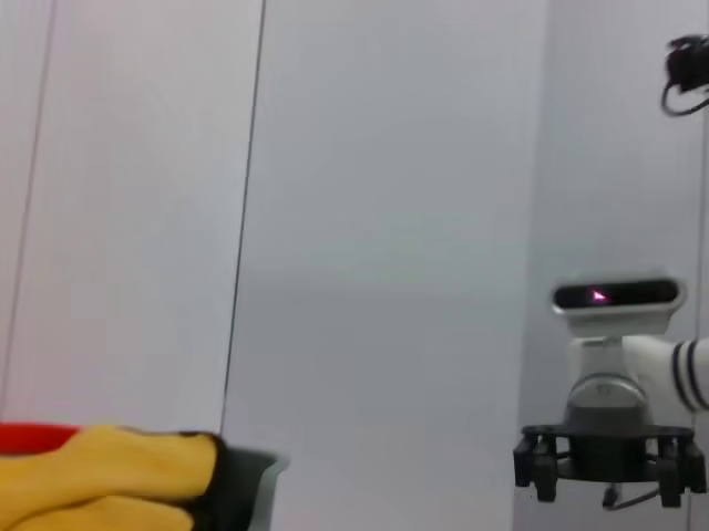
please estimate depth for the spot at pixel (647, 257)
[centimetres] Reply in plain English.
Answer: I'd say 136.8 centimetres.
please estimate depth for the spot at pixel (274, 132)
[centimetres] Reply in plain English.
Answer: I'd say 95.5 centimetres.
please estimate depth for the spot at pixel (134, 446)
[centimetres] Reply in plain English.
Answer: I'd say 47.7 centimetres.
